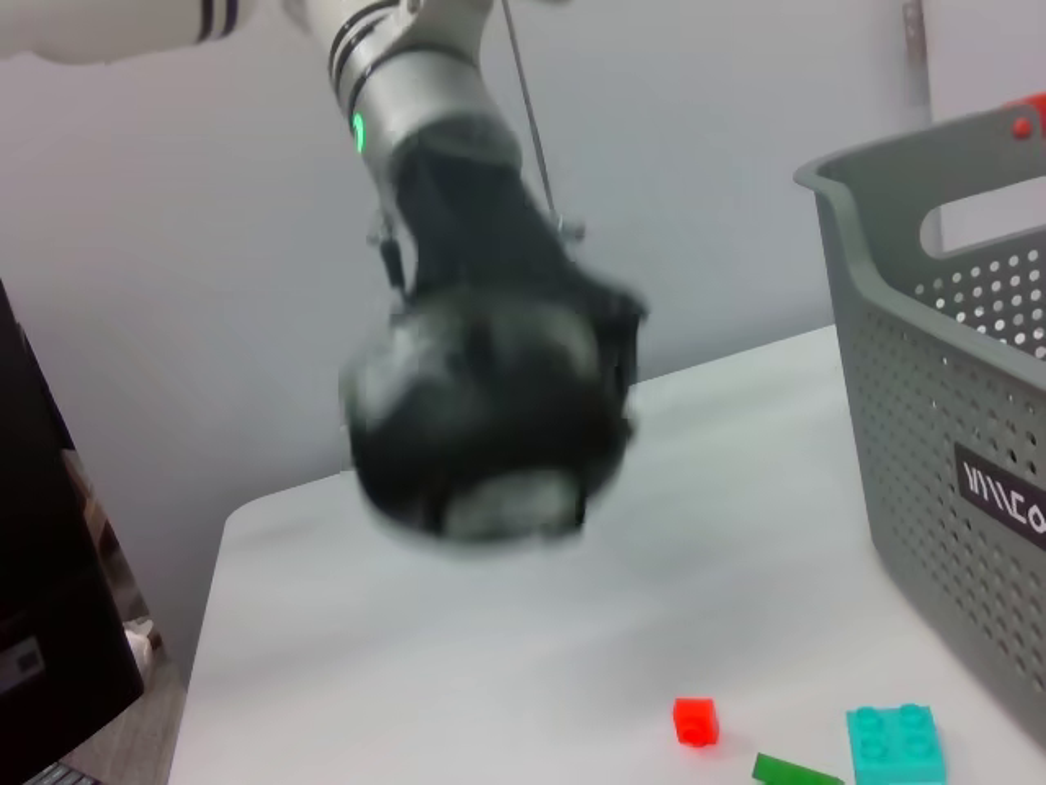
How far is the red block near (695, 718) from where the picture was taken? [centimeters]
40.2 cm

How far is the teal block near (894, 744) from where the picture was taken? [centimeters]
37.1 cm

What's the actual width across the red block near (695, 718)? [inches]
0.7 in

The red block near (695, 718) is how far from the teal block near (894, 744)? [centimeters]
7.5 cm

